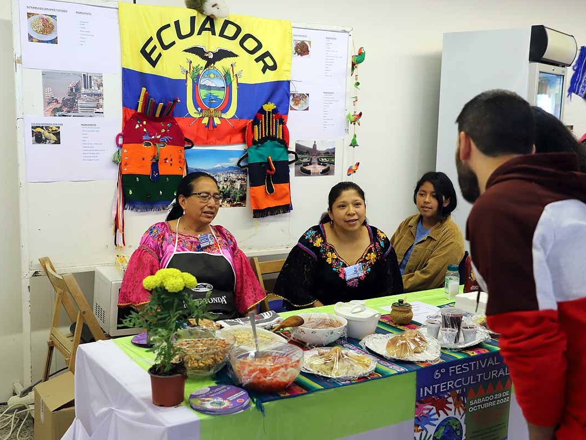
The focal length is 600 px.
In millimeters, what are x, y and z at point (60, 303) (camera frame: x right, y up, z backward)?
(-1181, -423, -3070)

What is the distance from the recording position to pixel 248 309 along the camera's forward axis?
302 centimetres

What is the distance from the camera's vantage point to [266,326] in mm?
2146

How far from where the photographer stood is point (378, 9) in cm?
448

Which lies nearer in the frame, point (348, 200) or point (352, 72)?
point (348, 200)

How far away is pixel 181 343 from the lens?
171 cm

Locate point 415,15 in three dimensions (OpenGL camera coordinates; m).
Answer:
(0.95, 1.59, -4.65)

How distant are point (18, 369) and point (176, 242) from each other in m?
1.44

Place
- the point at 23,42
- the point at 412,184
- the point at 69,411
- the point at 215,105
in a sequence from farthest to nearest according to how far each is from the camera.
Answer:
the point at 412,184
the point at 215,105
the point at 23,42
the point at 69,411

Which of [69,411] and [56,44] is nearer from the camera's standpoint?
[69,411]

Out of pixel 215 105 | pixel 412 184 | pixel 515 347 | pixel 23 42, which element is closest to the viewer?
pixel 515 347

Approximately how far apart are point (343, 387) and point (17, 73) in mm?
2411

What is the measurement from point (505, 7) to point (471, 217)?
4.48 metres

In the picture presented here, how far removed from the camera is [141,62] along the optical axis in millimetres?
3413

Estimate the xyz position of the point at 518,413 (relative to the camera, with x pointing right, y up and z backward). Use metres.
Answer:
(0.80, -0.68, -2.12)

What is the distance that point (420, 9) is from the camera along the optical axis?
15.3 feet

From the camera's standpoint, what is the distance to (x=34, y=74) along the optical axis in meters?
3.14

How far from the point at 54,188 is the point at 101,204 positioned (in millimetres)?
268

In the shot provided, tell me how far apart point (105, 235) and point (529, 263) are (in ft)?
8.86

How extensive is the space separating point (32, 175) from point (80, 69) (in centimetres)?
62

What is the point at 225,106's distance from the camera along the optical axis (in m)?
3.71

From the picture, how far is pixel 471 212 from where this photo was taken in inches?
51.1

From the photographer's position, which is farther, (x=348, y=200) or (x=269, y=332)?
(x=348, y=200)
